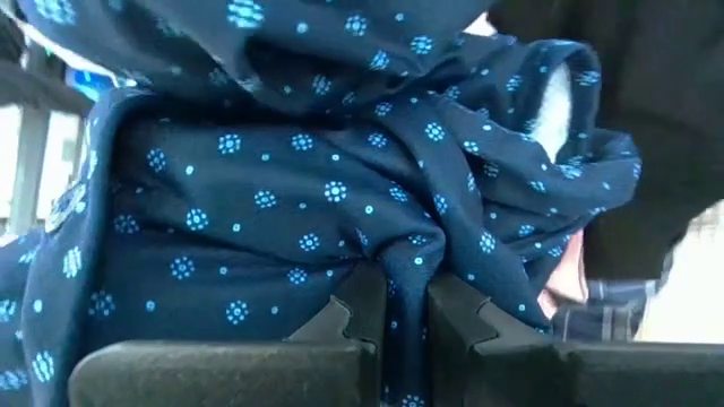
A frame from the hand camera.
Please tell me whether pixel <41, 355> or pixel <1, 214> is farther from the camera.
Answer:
pixel <1, 214>
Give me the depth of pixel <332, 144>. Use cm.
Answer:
10.4
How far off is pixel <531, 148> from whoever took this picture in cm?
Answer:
10.8
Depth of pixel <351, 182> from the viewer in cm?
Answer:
10.2
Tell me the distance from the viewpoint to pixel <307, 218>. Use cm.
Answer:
10.2
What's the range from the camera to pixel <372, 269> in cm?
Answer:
9.0
